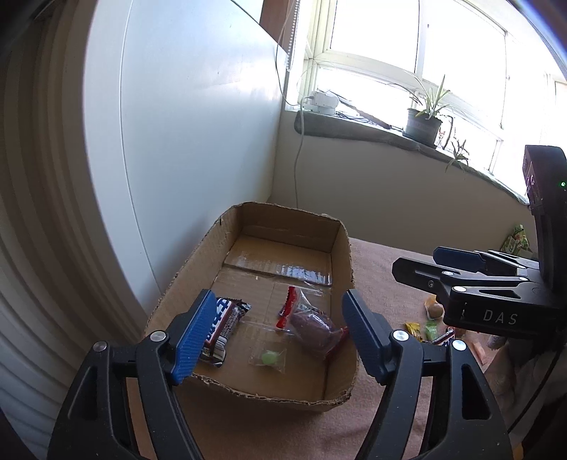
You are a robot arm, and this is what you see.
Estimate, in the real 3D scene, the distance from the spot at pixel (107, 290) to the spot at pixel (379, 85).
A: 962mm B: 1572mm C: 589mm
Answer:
B
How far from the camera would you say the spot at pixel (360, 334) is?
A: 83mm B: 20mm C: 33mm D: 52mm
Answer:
A
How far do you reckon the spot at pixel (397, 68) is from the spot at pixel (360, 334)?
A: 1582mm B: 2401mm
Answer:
A
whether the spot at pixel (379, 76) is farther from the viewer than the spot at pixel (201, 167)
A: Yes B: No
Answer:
A
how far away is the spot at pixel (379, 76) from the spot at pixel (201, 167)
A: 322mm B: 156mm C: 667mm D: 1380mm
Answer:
D
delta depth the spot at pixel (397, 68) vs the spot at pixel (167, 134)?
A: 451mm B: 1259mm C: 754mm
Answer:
C
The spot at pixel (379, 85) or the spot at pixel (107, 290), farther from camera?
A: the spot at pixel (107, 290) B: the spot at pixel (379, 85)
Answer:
B
